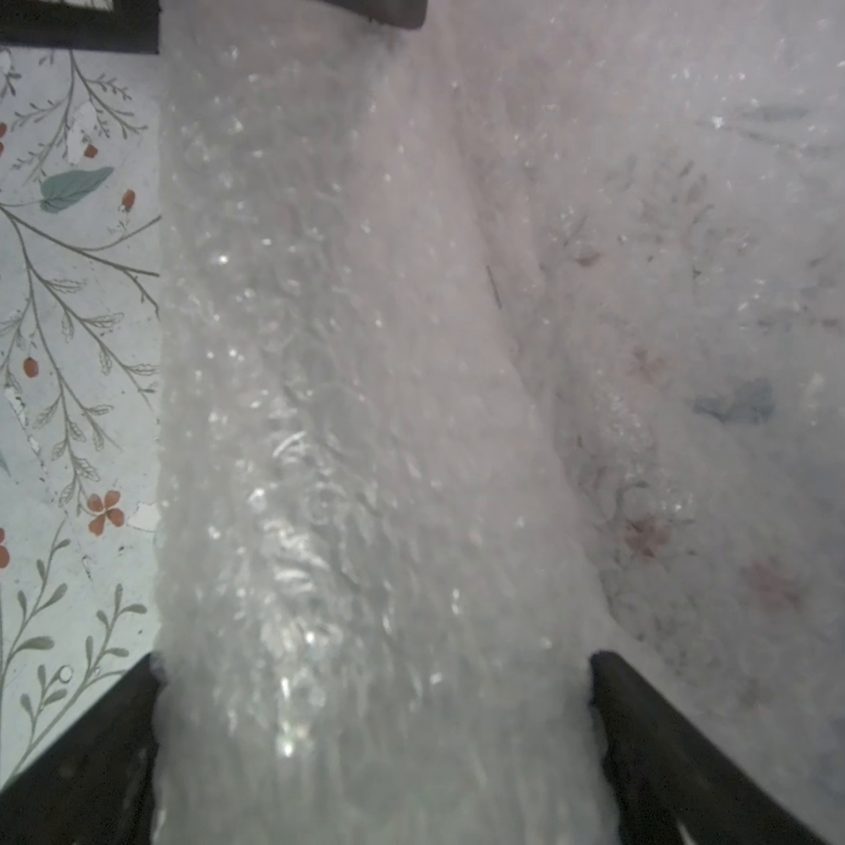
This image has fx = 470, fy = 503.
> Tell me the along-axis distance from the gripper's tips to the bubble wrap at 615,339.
About 8.8 centimeters along the axis.
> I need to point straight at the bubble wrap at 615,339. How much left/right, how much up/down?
Roughly 7.6 centimeters right and 3.9 centimeters up.
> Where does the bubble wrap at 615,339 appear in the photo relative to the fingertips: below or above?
In the photo, the bubble wrap at 615,339 is above the fingertips.
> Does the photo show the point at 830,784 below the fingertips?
Yes.
